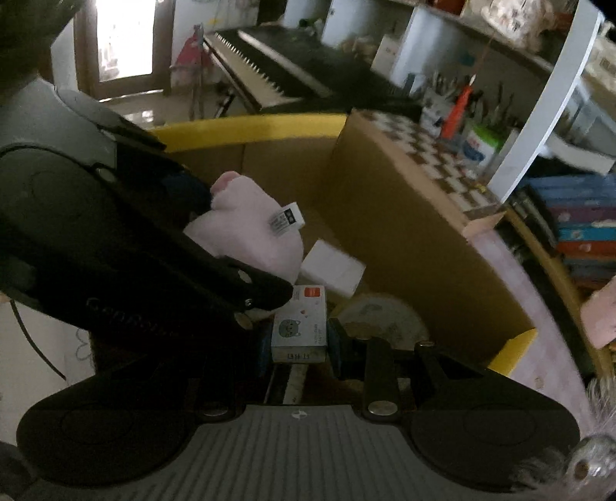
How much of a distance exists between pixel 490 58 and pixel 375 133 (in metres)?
0.53

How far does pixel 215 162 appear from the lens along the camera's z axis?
215 millimetres

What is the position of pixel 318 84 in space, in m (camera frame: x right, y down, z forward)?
(0.045, -0.368, 0.541)

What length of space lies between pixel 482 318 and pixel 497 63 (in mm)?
759

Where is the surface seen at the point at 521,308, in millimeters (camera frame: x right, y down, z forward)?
(139, 32, 137)

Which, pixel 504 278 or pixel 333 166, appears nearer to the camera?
pixel 333 166

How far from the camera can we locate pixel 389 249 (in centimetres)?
23.1

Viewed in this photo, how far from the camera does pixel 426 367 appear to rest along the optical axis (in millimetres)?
70

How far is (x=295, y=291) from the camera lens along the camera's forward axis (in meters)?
0.15

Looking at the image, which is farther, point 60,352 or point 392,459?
point 60,352

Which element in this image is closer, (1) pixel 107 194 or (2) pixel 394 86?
(1) pixel 107 194

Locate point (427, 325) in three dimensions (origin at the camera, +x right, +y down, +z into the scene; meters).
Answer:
(0.102, 0.054, 0.207)

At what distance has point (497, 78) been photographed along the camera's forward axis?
1.635 feet

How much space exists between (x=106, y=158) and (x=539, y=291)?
0.58 m

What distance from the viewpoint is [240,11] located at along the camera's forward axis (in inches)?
64.39

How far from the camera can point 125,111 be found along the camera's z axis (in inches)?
71.11

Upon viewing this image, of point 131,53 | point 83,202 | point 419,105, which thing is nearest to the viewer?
point 83,202

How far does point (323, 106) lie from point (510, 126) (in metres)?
0.43

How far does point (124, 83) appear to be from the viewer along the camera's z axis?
6.153ft

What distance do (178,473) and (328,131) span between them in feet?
0.85

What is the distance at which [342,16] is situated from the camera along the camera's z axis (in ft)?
2.40

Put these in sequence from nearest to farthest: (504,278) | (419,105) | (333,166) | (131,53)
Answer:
(333,166), (504,278), (419,105), (131,53)

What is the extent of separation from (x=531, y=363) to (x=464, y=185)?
27.1 cm
